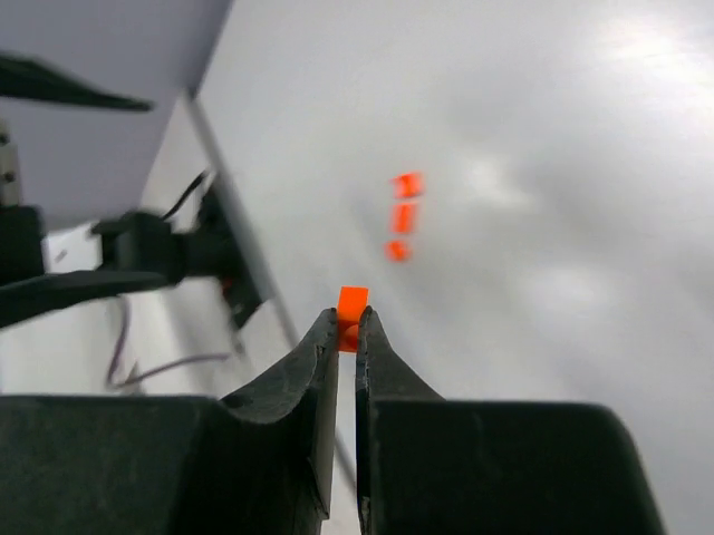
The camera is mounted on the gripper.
**Question:** Checking: how far is pixel <179, 280> from my camera right now? [mm] Roughly is fine. Digits only.
**Answer:** 509

**Question:** Checking: how far is pixel <69, 290> from my camera right now? [mm] Roughly is fine. Digits only.
**Answer:** 208

**Question:** Checking: how far is pixel <521, 340> from my camera right now? [mm] Roughly is fine. Digits only.
**Answer:** 288

**Question:** Checking: how far is pixel <476, 88> from my camera right now? [mm] Roughly is fine. Digits only.
**Answer:** 308

**Question:** Checking: how far is pixel <370, 117> from my camera right now? [mm] Roughly is fine. Digits only.
**Answer:** 386

**Question:** Checking: how far is pixel <542, 142> from my camera right now? [mm] Roughly is fine. Digits only.
**Answer:** 275

**Question:** From the camera, how far is pixel <399, 381>? [mm] Roughly is fine. Digits only.
**Answer:** 85

**Question:** Judging from the image, how far is pixel <179, 280> from pixel <521, 340>? [mm] Roughly is fine. Digits only.
**Answer:** 390

